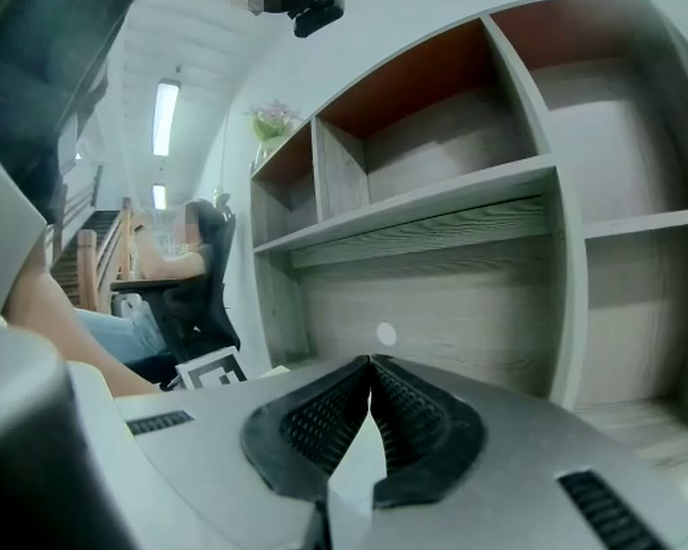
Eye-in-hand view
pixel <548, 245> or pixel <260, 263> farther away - pixel <260, 263>
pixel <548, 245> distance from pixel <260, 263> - 0.619 m
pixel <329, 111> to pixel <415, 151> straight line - 0.174 m
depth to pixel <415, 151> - 0.310 m
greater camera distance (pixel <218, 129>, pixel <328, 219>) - pixel <218, 129>
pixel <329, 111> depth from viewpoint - 0.291 m
